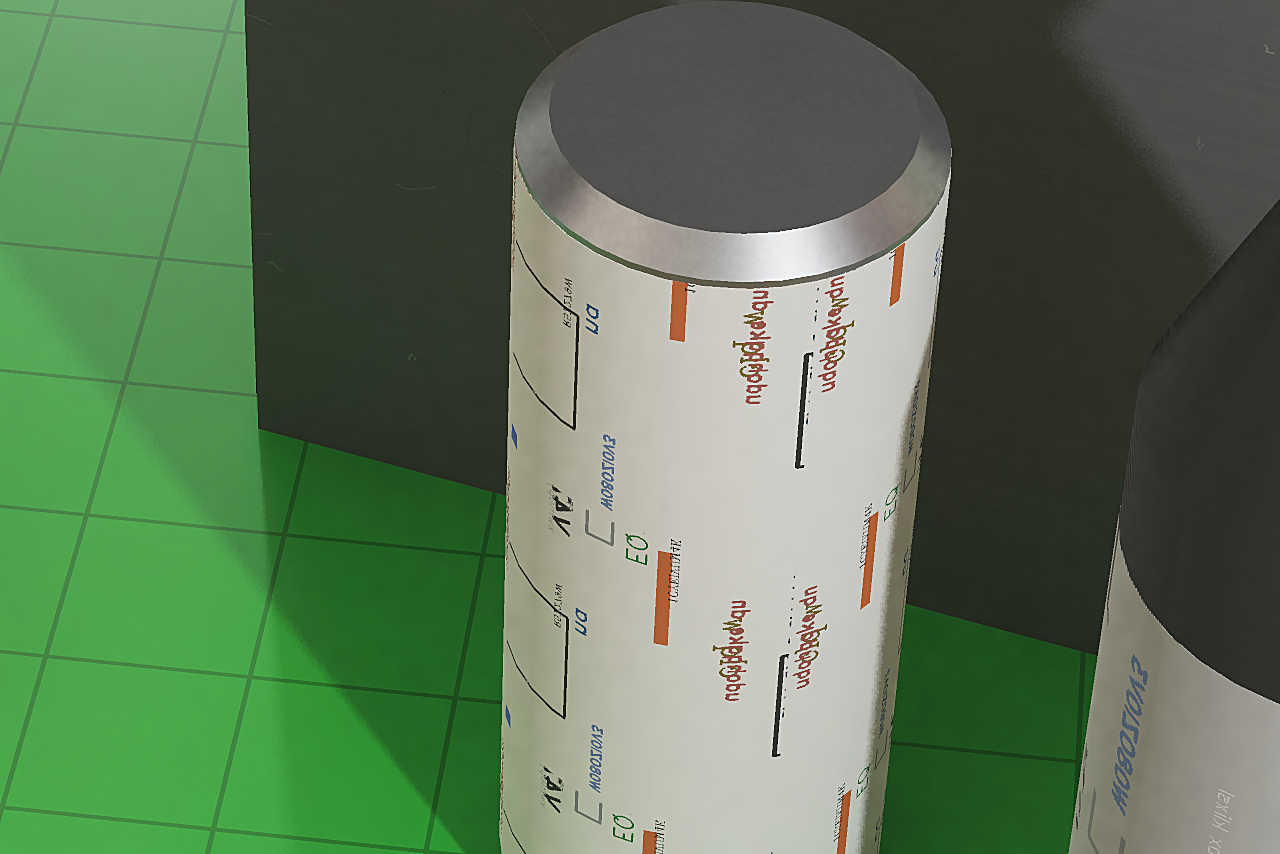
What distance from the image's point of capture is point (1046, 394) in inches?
25.00

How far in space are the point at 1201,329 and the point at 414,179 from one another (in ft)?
0.585

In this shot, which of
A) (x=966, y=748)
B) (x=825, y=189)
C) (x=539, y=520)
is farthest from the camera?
(x=966, y=748)

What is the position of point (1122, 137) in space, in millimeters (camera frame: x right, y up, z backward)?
(65, 39, -601)

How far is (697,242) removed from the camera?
52.5 centimetres

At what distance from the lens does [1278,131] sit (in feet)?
1.941

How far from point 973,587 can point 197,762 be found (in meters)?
0.117

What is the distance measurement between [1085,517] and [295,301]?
0.123 metres

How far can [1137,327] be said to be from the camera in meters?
0.621

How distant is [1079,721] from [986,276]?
0.237 feet

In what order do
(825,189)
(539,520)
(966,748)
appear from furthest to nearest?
(966,748) > (539,520) > (825,189)

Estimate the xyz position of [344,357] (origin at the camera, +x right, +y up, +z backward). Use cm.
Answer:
(-4.5, 1.0, -67.8)

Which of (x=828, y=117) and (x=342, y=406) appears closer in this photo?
(x=828, y=117)

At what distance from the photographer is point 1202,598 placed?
0.502 m

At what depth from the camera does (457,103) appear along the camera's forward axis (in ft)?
2.092

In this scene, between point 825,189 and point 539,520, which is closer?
point 825,189

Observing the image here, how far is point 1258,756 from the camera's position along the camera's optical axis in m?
0.509

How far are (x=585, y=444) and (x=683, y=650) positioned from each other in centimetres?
3.3

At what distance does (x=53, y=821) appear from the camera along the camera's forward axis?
63.3 cm

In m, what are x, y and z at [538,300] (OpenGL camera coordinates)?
(-0.012, 0.015, -0.544)

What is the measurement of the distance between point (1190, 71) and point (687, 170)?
0.089m

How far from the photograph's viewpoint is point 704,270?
52.5cm
